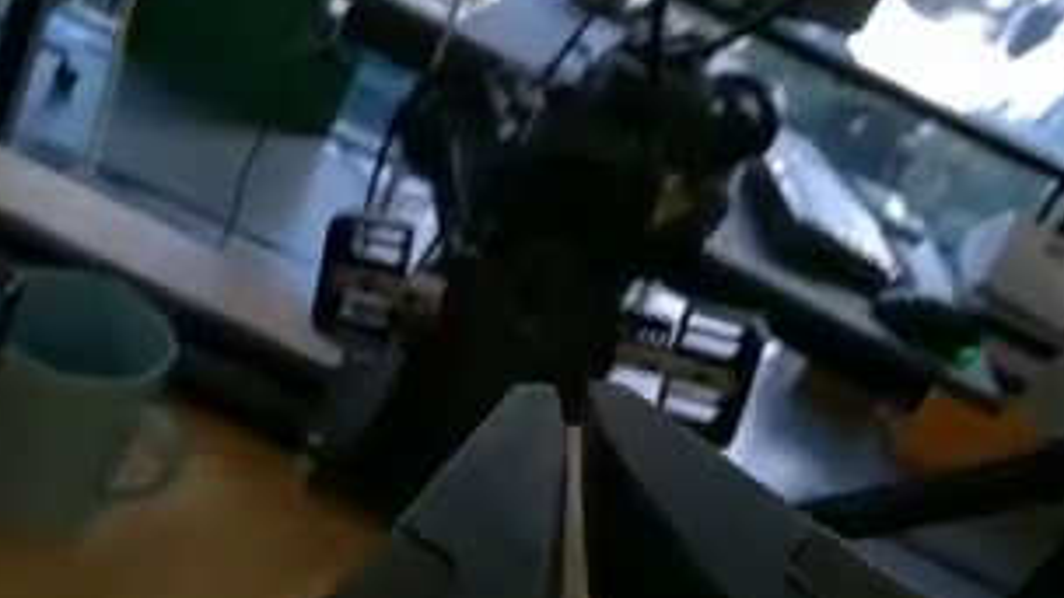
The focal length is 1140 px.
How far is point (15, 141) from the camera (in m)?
2.679
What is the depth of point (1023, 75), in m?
3.414
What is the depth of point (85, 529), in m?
0.542
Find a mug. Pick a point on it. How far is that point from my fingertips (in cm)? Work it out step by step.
Where the fingertips would meet: pixel (563, 427), depth ≈ 11.0 cm
Mug: pixel (54, 459), depth ≈ 49.6 cm
Ahead = object depth - fingertip depth = 49.6 - 11.0 = 38.6 cm
Right of the fingertips ≈ -18.7 cm
Down from the fingertips ≈ 8.2 cm
Total distance = sqrt(ahead^2 + right^2 + down^2) = sqrt(38.6^2 + (-18.7)^2 + 8.2^2) = 43.7 cm
